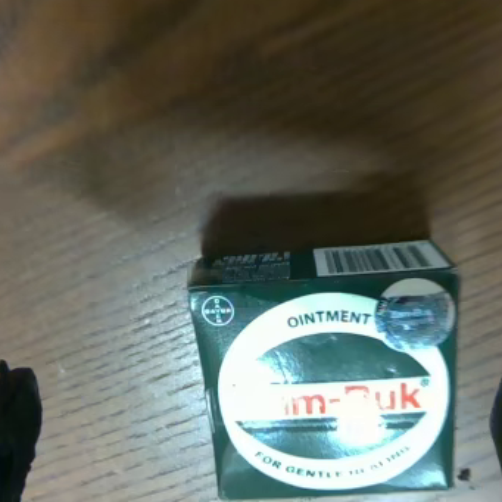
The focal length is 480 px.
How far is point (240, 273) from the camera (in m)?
0.116
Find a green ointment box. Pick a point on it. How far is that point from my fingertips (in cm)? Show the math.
Where the fingertips would meet: pixel (264, 410), depth ~ 9.5 cm
Green ointment box: pixel (326, 320), depth ~ 10.9 cm
Forward = object depth - fingertip depth = 10.9 - 9.5 = 1.4 cm
Right of the fingertips ~ 1.4 cm
Down from the fingertips ~ -1.5 cm
Total distance = sqrt(forward**2 + right**2 + down**2) = sqrt(1.4**2 + 1.4**2 + (-1.5)**2) = 2.5 cm
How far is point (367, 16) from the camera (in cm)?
11.5
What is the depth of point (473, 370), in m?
0.140
